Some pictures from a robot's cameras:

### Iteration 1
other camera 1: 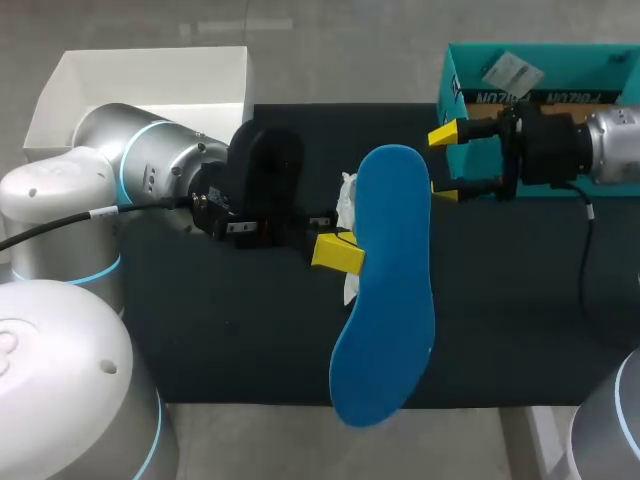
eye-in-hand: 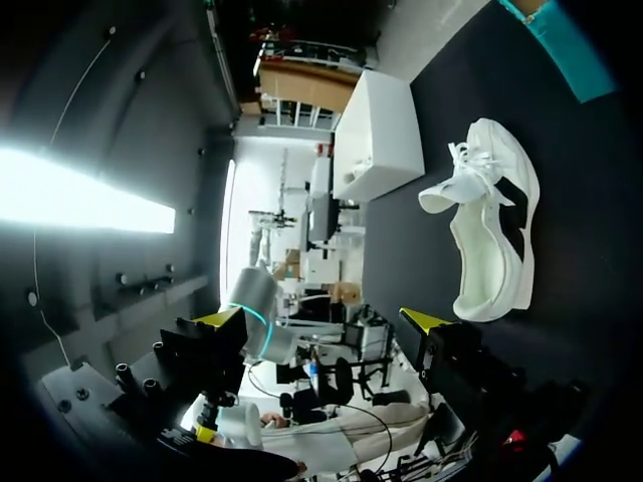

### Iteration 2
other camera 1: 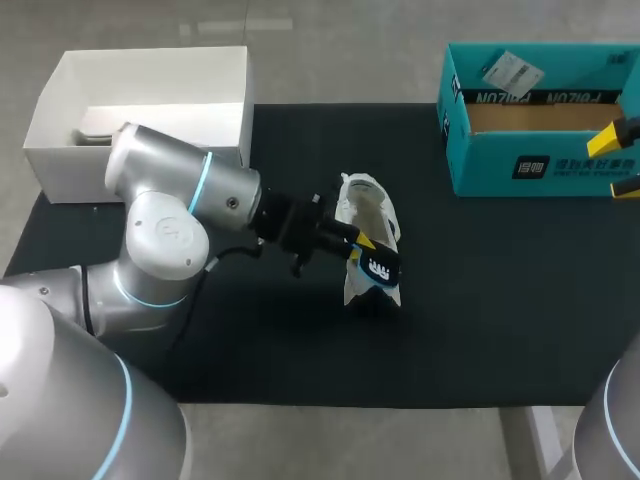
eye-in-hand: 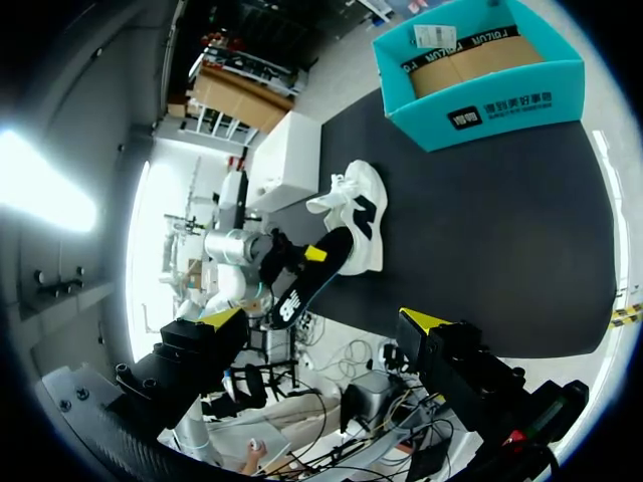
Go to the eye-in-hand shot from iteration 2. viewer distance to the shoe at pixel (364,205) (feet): 1.5
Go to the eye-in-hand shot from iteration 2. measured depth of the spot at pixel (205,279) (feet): 12.4
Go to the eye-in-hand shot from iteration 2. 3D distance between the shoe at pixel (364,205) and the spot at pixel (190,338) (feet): 1.5
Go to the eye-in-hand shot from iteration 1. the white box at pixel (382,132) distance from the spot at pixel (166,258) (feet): 13.6
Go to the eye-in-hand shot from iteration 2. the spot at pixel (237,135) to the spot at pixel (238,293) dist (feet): 18.4
